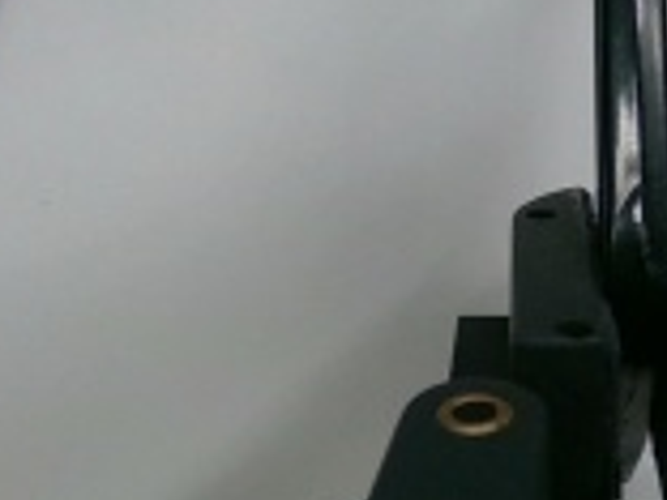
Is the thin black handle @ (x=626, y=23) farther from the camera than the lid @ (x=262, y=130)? no
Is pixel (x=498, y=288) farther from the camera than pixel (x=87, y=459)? yes
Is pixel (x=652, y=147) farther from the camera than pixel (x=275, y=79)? no
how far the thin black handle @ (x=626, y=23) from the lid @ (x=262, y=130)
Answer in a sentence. It comes to 0.083 m.
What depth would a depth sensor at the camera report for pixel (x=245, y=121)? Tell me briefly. Roughly 0.163 m.
